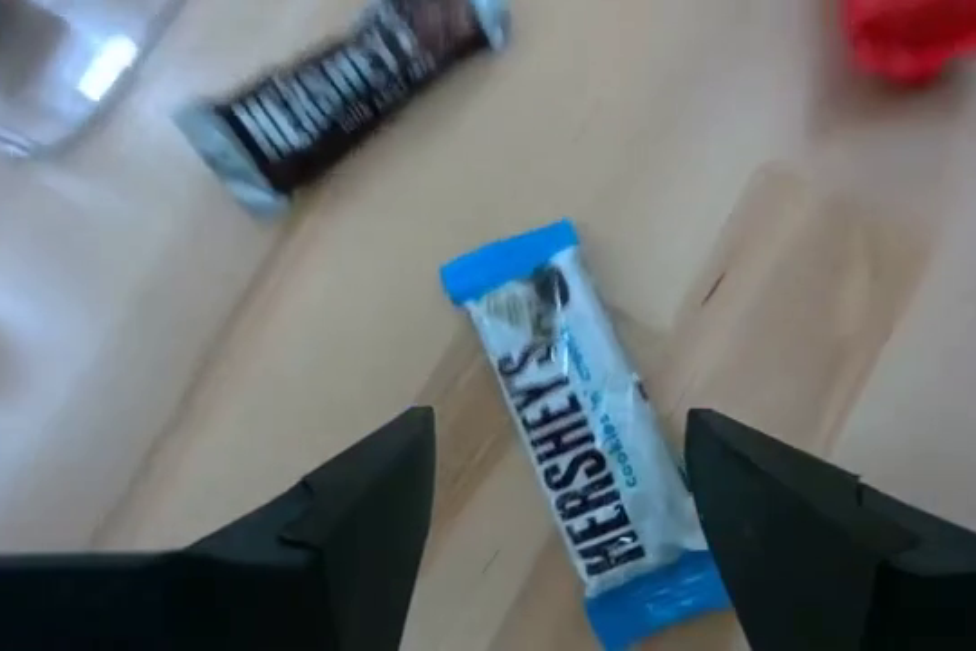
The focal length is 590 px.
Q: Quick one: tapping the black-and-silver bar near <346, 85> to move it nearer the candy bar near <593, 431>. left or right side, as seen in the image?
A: left
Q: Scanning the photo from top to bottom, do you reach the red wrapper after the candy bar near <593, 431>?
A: no
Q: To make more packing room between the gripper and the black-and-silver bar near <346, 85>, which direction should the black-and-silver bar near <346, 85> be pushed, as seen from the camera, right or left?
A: left
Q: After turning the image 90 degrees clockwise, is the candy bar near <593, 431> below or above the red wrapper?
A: above
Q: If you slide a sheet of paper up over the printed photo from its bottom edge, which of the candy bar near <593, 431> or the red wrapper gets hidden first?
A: the candy bar
